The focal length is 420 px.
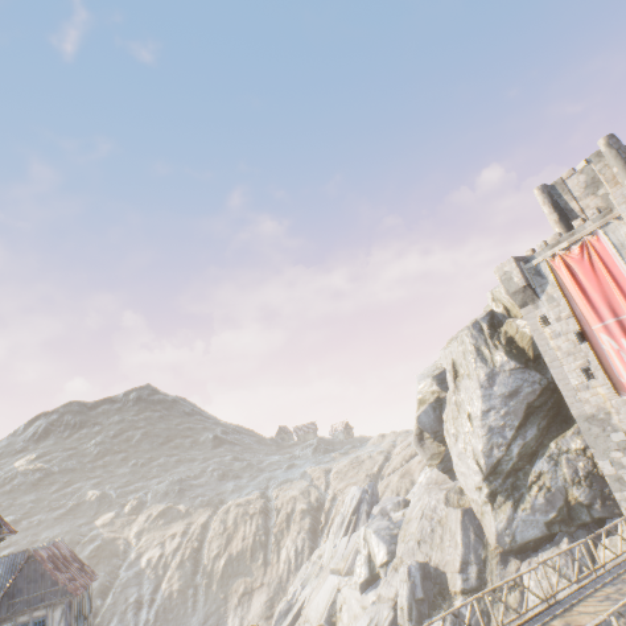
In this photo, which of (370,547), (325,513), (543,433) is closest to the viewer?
(543,433)

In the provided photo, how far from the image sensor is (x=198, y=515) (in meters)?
70.4

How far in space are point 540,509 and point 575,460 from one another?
12.0 feet

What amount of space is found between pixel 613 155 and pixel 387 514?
3548 centimetres

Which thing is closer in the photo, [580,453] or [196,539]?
[580,453]

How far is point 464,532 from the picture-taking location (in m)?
32.4

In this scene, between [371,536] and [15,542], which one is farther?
[15,542]

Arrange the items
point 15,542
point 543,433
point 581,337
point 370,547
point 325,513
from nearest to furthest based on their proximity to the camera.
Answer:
point 581,337 < point 543,433 < point 370,547 < point 325,513 < point 15,542

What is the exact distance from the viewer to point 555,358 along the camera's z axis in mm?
25335

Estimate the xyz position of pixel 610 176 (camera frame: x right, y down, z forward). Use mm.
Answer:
(18274, -8597, 26414)

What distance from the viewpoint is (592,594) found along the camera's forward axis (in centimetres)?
1658

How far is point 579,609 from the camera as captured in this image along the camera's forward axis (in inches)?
620

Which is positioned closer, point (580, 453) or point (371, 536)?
point (580, 453)

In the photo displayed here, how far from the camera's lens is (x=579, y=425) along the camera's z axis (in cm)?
2470

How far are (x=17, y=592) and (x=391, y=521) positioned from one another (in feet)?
96.9

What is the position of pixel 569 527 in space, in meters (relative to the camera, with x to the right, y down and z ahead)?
(14.68, 12.14, 26.66)

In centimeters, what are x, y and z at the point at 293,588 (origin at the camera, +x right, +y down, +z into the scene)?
(-233, 2941, 4899)

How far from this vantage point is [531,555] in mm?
27773

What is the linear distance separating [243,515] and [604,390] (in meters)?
54.9

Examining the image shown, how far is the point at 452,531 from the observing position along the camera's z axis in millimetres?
33571

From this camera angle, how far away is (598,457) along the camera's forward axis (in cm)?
2403

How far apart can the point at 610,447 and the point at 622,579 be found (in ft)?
26.0

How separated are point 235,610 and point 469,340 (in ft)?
130
